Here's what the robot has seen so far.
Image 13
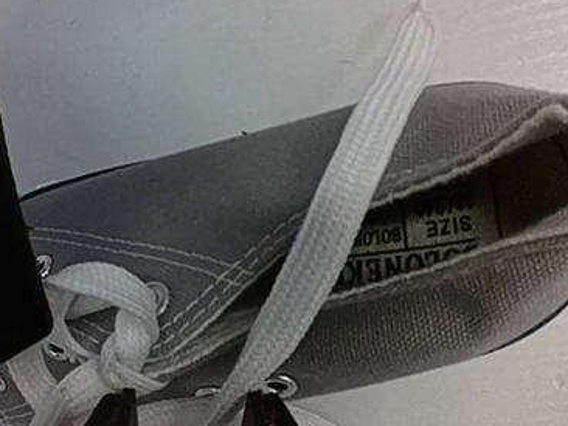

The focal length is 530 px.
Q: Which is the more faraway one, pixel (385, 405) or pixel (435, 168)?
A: pixel (385, 405)
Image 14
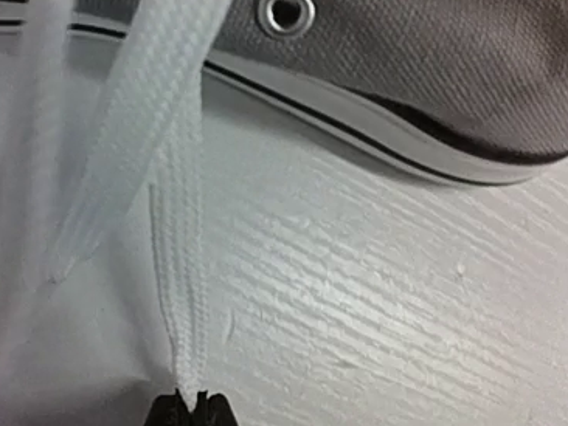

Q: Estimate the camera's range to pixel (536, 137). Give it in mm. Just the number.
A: 93
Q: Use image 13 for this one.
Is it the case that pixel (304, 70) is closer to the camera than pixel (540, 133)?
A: No.
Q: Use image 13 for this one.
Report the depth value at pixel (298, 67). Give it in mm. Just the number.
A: 162
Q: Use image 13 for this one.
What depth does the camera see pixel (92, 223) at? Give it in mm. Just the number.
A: 133
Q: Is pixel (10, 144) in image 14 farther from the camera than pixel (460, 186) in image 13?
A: No.
